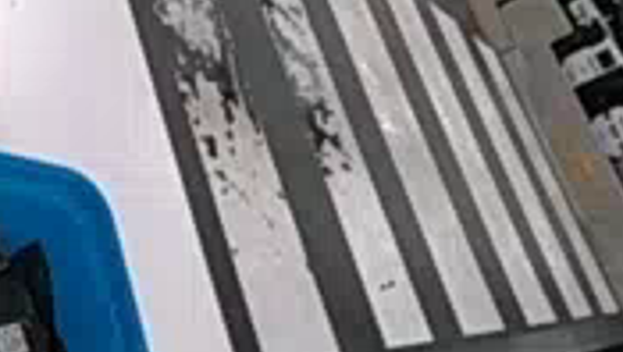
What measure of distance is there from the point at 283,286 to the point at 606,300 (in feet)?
13.724

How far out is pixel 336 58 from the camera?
3.440m

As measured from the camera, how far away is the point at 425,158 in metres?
3.852

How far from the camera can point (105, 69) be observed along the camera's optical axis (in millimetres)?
536

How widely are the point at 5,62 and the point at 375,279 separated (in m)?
2.375

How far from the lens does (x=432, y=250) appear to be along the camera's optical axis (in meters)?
3.365

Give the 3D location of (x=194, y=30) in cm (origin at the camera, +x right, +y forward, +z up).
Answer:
(-37.5, 242.1, 46.2)

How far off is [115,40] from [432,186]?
3.257 meters

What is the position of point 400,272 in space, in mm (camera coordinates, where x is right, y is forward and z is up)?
(306, 2962, -353)

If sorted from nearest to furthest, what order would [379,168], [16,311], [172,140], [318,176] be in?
[16,311]
[172,140]
[318,176]
[379,168]

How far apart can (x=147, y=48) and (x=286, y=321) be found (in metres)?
0.850

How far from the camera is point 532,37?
7.055m

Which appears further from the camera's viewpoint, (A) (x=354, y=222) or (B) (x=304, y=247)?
(A) (x=354, y=222)

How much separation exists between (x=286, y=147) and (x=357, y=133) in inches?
26.78

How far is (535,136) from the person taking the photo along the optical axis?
644.6 centimetres

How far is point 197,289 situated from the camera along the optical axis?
0.518m

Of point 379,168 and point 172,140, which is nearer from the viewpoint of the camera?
point 172,140

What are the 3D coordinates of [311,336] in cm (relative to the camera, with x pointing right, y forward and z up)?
(-1.1, 221.3, -44.9)

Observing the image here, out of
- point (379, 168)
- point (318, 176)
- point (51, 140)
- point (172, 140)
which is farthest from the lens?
point (379, 168)

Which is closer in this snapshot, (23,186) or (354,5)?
(23,186)

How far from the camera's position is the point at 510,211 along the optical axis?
15.574ft

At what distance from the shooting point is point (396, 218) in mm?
3192

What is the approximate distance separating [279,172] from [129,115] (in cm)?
195.9
